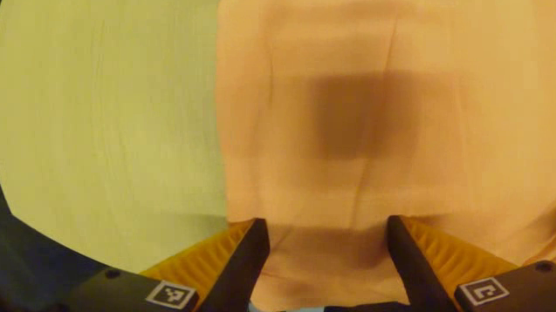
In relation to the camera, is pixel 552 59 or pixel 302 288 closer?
pixel 552 59

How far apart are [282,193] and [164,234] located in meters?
0.09

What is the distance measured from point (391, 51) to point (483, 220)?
0.386 feet

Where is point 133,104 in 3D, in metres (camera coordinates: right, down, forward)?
(-0.085, -0.029, 0.145)

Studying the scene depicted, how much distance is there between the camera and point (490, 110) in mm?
107

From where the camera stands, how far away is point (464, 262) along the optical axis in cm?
8.4

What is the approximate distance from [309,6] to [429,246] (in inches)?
5.30

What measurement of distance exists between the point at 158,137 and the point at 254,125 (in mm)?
58

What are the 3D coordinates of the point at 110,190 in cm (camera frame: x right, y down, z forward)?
(-11.4, 3.2, 16.5)

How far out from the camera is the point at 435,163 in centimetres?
11.9

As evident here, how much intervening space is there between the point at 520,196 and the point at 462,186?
0.05 metres

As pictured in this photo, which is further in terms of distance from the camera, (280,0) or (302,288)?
(302,288)

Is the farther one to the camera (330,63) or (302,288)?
(302,288)

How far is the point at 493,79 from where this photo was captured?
0.10 metres

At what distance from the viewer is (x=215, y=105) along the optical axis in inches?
5.29

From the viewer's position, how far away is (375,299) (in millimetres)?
155

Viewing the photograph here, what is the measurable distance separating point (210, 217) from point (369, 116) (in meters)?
0.10

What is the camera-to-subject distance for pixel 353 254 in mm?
141

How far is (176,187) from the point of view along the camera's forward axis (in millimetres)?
151

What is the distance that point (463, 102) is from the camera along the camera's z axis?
10.9cm

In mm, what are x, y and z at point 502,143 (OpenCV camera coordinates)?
(113, -1, 110)
